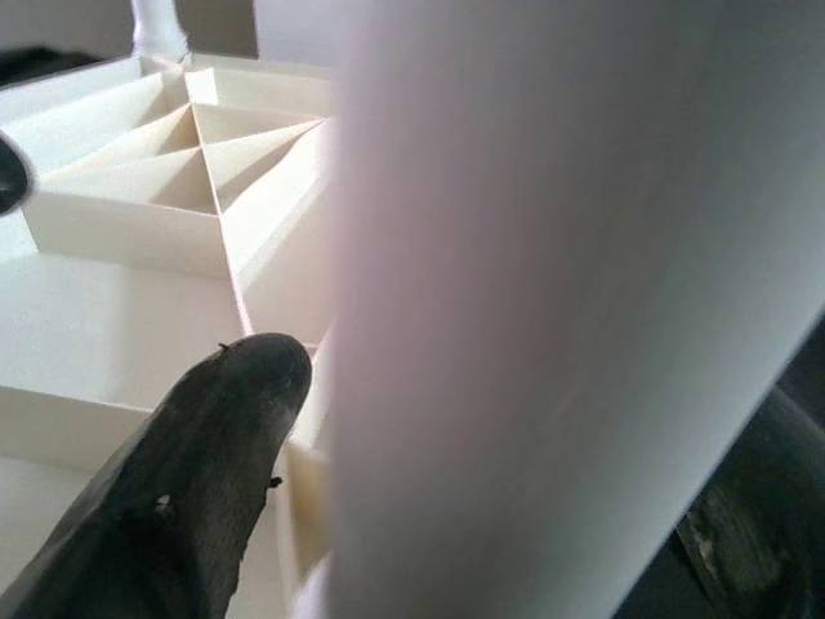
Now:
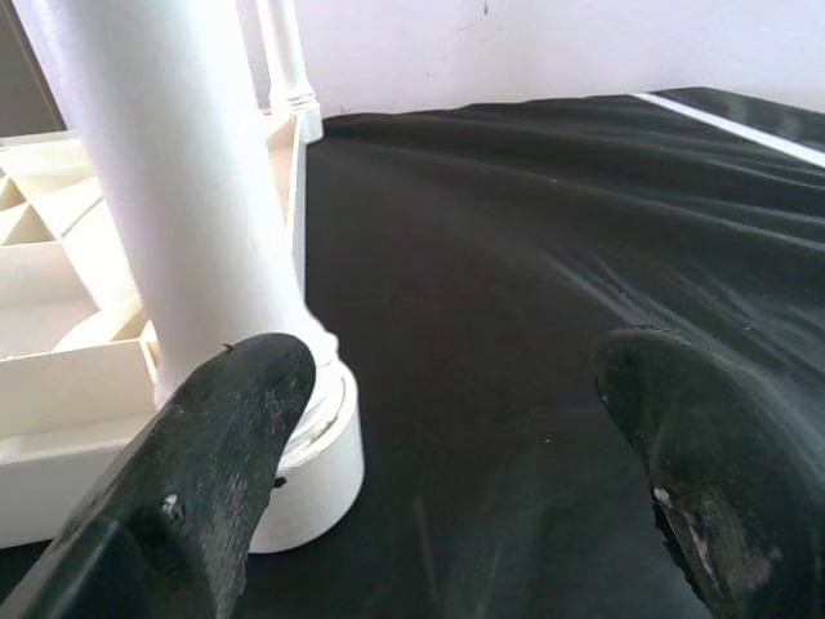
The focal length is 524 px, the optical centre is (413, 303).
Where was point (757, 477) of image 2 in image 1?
on the gripper
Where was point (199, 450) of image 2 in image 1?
on the gripper
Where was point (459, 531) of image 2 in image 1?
out of view
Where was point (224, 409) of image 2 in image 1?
on the gripper
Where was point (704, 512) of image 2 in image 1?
on the gripper
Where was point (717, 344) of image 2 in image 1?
out of view
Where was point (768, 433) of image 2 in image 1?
on the gripper
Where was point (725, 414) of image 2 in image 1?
on the gripper
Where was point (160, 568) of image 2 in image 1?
on the gripper
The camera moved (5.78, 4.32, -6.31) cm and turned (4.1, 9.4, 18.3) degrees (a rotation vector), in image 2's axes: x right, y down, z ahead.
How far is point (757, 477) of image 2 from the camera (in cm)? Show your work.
Match in image 1: it moves with the camera, so can't triangulate
Depth by eye ≈ 6.1 cm
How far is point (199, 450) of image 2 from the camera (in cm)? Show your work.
Match in image 1: it moves with the camera, so can't triangulate
Depth by eye ≈ 6.4 cm
